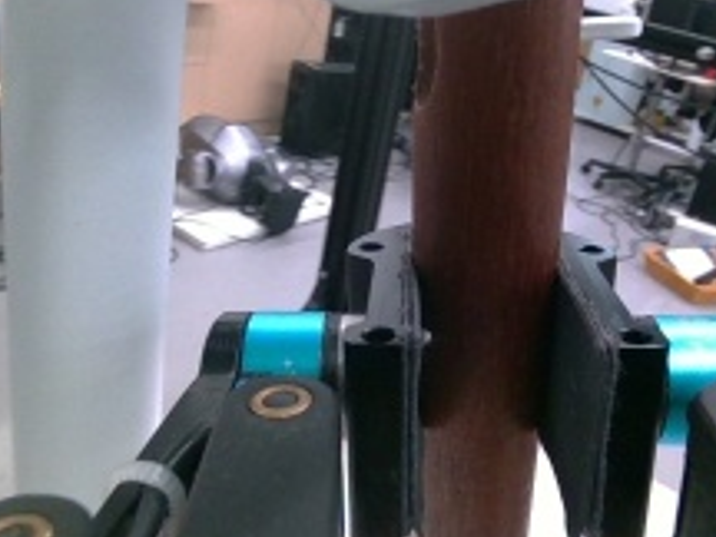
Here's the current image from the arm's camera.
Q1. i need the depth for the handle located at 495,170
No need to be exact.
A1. Roughly 0.08 metres.

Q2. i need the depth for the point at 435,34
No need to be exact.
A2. Roughly 0.08 metres.

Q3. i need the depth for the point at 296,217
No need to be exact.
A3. Roughly 2.52 metres.

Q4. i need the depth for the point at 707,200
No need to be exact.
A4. Roughly 3.26 metres.

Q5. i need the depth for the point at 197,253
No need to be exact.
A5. Roughly 2.25 metres.

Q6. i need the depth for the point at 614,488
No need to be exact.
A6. Roughly 0.08 metres.

